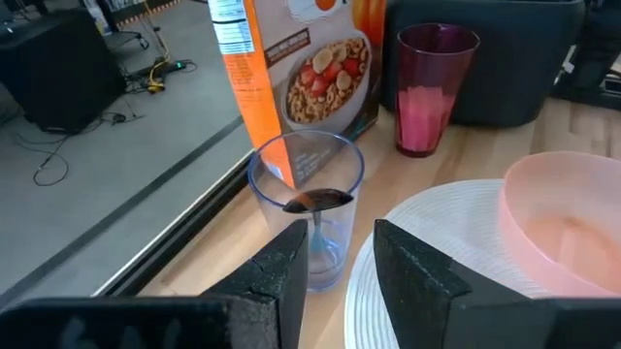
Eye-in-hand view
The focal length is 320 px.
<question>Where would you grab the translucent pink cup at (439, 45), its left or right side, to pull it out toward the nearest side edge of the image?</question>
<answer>Right.</answer>
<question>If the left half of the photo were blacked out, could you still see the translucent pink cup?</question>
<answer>Yes.</answer>
